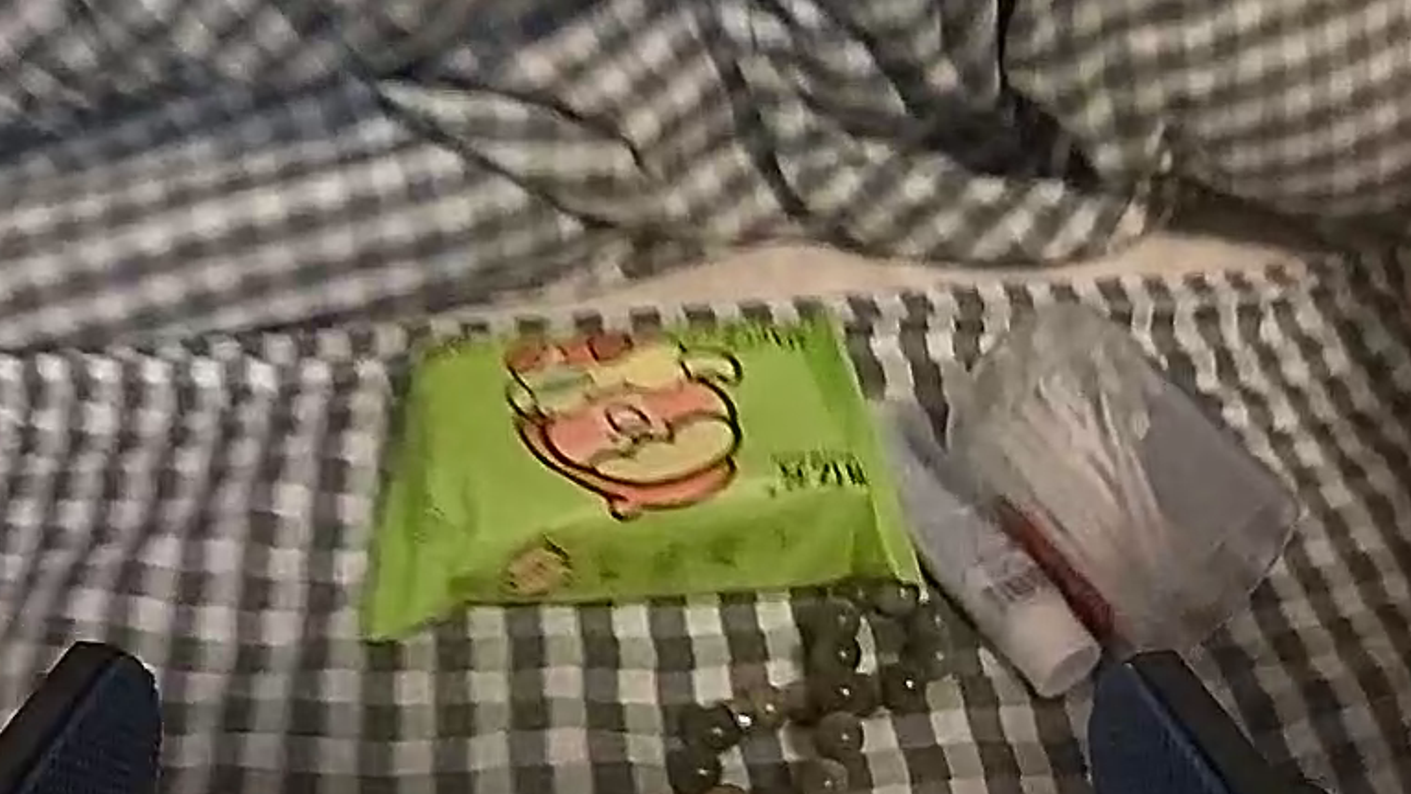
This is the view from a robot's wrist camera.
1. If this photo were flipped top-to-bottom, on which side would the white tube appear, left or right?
right
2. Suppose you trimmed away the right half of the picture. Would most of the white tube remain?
no
